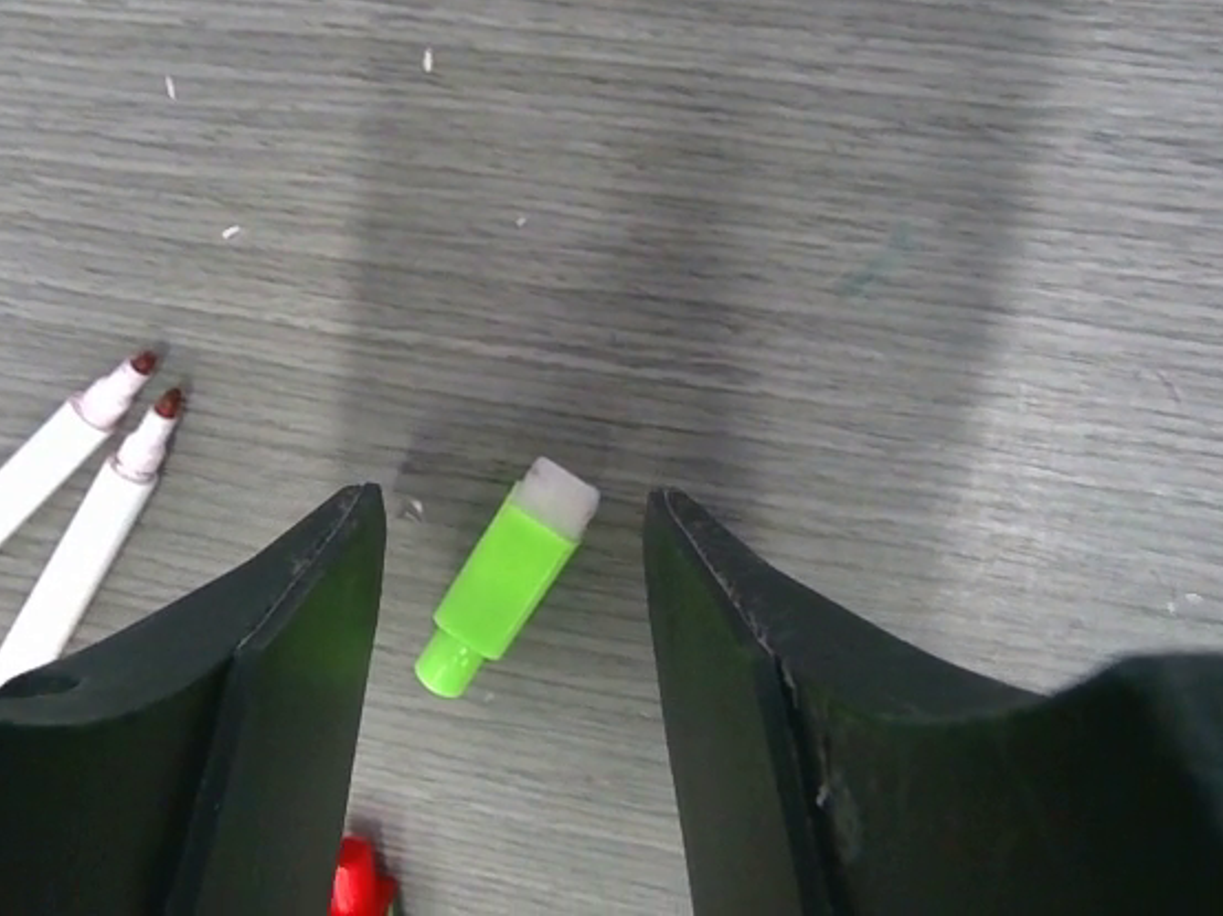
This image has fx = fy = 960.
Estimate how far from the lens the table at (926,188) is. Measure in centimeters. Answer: 13.5cm.
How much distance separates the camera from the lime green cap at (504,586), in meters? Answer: 0.145m.
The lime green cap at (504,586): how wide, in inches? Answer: 0.5in.
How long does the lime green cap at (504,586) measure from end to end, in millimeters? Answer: 42mm.
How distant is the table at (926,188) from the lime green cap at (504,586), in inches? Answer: 3.3in.
